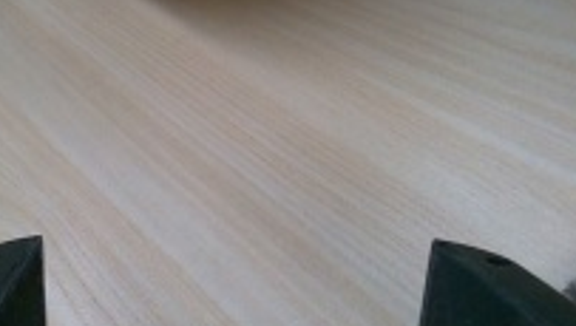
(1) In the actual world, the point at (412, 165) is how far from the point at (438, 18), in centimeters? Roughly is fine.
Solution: 6
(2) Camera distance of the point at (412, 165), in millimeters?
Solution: 174
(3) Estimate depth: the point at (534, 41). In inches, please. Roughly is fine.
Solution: 8
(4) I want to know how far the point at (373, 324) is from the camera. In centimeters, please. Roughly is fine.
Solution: 15
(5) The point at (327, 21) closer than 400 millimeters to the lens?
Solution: Yep
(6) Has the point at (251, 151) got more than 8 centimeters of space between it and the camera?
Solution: Yep
